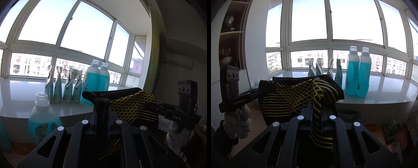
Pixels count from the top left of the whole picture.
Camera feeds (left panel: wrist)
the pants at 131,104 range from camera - 18 centimetres
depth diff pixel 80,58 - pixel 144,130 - 102 centimetres
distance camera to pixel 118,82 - 195 centimetres
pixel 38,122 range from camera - 19 centimetres
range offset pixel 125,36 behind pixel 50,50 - 85 centimetres
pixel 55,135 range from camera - 6 centimetres
